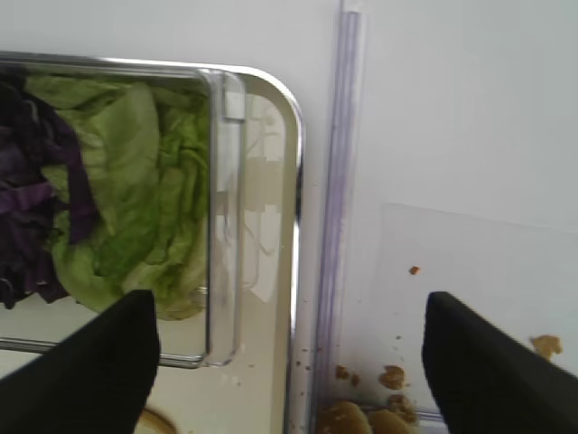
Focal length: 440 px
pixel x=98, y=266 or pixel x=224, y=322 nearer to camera Pixel x=98, y=266 is closest.
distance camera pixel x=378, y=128 23.0 cm or so.
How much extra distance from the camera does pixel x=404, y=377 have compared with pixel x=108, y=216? Close to 3.9 cm.
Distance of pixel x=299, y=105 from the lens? Estimated at 22.9 cm.
